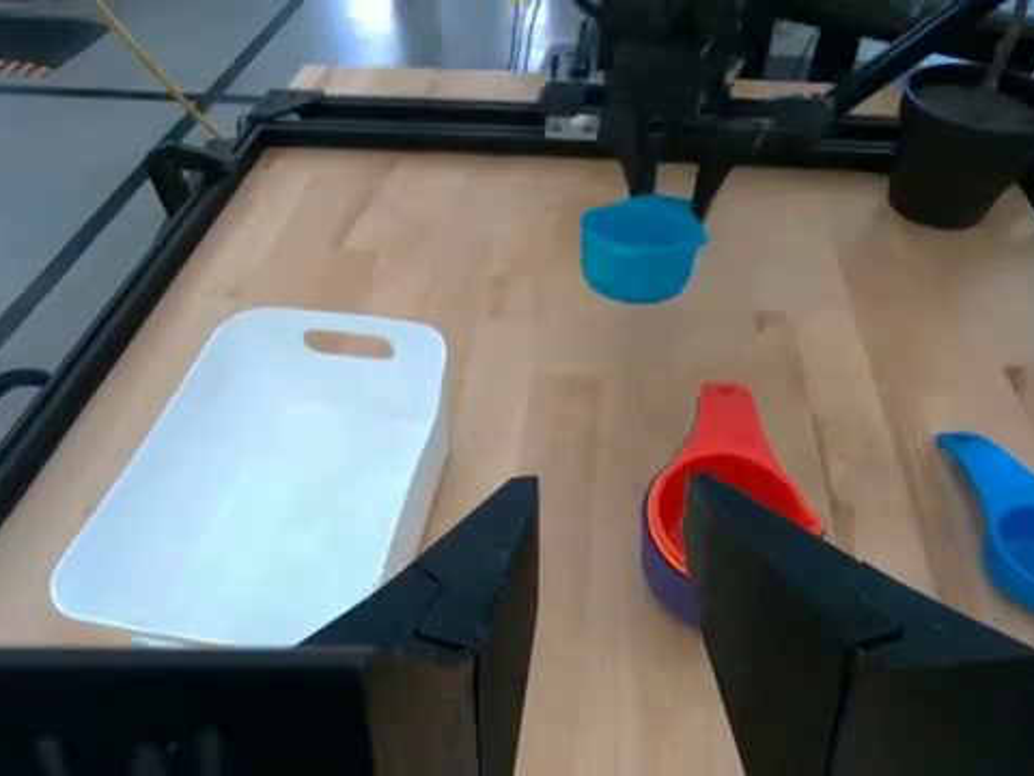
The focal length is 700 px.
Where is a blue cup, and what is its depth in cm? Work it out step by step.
Pixel: (643, 233)
Endpoints: (582, 248), (699, 248)
Apparent span = 699 - 582 = 117 px
True span ≈ 7.0 cm
Depth = focal length × true span / apparent span = 700 × 7.0 / 117 = 41.9 cm
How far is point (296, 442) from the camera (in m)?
0.442
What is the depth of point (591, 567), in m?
0.388
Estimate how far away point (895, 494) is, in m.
0.417
